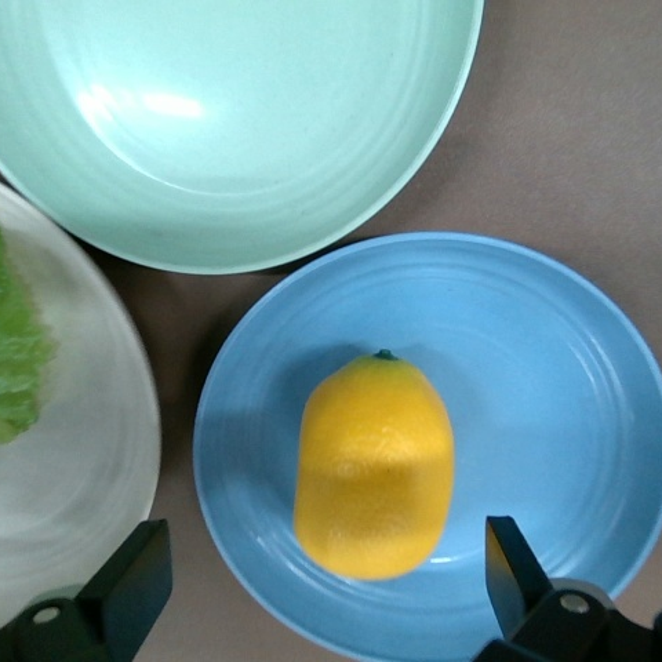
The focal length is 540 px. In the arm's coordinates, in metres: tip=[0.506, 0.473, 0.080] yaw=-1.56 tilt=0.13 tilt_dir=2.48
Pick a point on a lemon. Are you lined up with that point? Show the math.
Lemon: pixel (377, 447)
Spot straight below the gripper: (335, 498)
Gap right in the image ≈ 0.014 m
Gap up in the image ≈ 0.017 m
Image right, in the arm's axes = (cos(yaw), sin(yaw)) = (cos(-1.56), sin(-1.56)) = (0.011, -1.000)
Image up, in the arm's axes = (-sin(yaw), cos(yaw)) = (1.000, 0.011)
Move = gap right × image right + gap up × image up = 0.014 × (0.011, -1.000) + 0.017 × (1.000, 0.011) = (0.017, -0.014) m
Target = tip + move = (0.506, 0.473) + (0.017, -0.014) = (0.523, 0.459) m
Distance to move = √(0.017² + (-0.014)²) = 0.022 m
Lined up (within 0.02 m)? 0.022 ≥ 0.02, so no
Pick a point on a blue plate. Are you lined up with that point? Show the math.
Blue plate: pixel (548, 379)
Spot straight below the gripper: (335, 498)
Gap right in the image ≈ 0.084 m
Gap up in the image ≈ 0.025 m
Image right, in the arm's axes = (cos(yaw), sin(yaw)) = (cos(-1.56), sin(-1.56)) = (0.011, -1.000)
Image up, in the arm's axes = (-sin(yaw), cos(yaw)) = (1.000, 0.011)
Move = gap right × image right + gap up × image up = 0.084 × (0.011, -1.000) + 0.025 × (1.000, 0.011) = (0.026, -0.084) m
Target = tip + move = (0.506, 0.473) + (0.026, -0.084) = (0.532, 0.389) m
Distance to move = √(0.026² + (-0.084)²) = 0.088 m
Lined up (within 0.02 m)? 0.088 ≥ 0.02, so no
